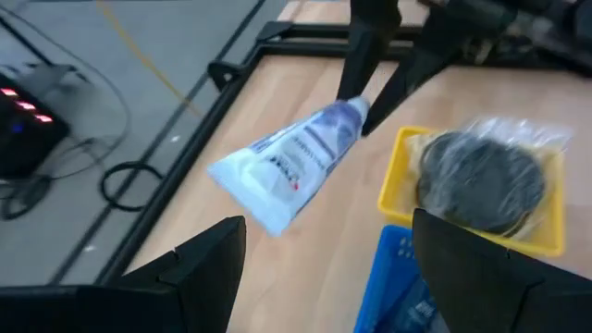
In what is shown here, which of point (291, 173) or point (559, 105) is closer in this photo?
point (291, 173)

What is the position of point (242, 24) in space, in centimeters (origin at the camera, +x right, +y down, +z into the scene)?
(-43.9, -114.6, 235.5)

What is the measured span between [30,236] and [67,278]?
45.0cm

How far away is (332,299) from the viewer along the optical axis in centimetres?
31.5

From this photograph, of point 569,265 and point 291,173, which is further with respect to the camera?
point 569,265

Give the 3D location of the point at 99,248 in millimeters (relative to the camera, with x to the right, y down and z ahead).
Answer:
(-1006, 399, 1499)

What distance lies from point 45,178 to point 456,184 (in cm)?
237.8

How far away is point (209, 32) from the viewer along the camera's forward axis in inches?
94.39

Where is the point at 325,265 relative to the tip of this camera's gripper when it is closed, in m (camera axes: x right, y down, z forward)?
(0.020, 0.088, 0.227)

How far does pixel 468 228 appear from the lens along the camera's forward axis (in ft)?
0.917

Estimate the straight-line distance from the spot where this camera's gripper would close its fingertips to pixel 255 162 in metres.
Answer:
0.035

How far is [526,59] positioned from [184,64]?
226.0 cm

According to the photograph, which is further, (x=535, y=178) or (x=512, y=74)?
(x=512, y=74)

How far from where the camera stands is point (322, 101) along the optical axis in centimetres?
47.7

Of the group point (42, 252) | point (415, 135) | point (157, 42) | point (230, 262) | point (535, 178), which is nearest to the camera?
point (230, 262)

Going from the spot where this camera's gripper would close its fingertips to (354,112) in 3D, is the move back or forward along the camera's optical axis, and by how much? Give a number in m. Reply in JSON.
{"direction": "forward", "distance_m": 0.046}

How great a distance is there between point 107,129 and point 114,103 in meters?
0.273

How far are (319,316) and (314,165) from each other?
0.795 ft

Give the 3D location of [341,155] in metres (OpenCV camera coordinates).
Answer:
(0.020, -0.006, 0.138)

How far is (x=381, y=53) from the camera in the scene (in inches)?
6.76

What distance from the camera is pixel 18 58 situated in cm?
263.9

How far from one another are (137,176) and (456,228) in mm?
1838

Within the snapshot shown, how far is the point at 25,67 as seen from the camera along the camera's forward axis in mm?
2604

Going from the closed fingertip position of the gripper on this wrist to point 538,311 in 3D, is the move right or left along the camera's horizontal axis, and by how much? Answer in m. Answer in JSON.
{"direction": "right", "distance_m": 0.035}

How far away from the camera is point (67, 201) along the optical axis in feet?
5.701

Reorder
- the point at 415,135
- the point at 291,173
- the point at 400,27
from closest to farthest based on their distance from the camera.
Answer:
the point at 291,173 → the point at 415,135 → the point at 400,27

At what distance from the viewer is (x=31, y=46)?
2413 millimetres
